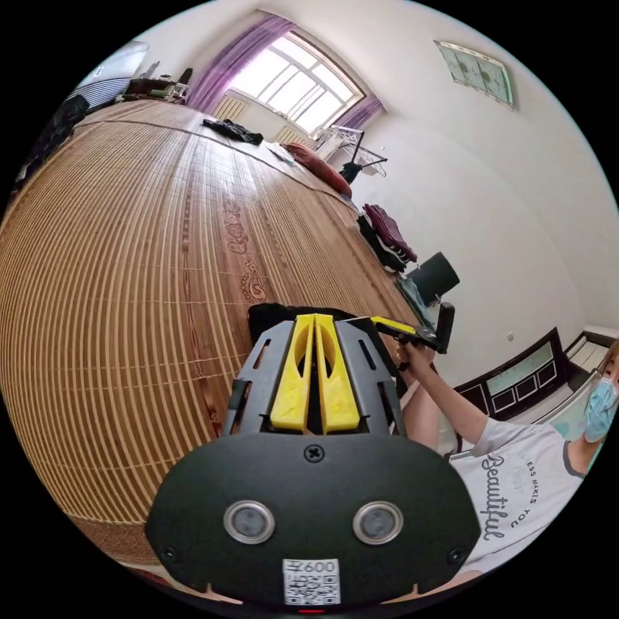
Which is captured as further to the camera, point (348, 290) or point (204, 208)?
point (348, 290)

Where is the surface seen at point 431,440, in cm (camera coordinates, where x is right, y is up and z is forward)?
(54.3, -57.0, 61.8)

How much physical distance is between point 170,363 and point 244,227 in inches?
16.46

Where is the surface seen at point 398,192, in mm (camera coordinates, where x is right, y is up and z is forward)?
(1846, 2709, 3183)

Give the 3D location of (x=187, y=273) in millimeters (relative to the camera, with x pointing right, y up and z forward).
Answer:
(-241, 83, 293)

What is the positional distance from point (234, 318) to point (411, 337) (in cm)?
56.1

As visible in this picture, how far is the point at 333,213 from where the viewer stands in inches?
44.09

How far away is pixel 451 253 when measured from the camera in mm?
2841

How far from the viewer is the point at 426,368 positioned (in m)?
0.582

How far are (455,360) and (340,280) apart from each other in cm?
387.3

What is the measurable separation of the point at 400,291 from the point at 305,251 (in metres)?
0.844

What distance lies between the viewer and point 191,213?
0.360 m

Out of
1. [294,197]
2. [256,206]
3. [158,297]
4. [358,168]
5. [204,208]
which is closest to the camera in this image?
[158,297]

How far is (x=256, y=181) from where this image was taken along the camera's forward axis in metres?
0.684

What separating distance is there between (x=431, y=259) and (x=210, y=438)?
137.56 inches

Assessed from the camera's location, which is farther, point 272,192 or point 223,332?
point 272,192

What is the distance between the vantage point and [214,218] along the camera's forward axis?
0.405 metres

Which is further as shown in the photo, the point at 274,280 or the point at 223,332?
the point at 274,280

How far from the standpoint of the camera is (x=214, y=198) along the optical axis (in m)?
0.443

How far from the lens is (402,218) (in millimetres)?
3257

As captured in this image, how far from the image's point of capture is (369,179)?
11.393 feet

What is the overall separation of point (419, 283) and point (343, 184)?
6.716ft

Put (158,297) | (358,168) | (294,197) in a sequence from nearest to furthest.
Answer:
(158,297)
(294,197)
(358,168)
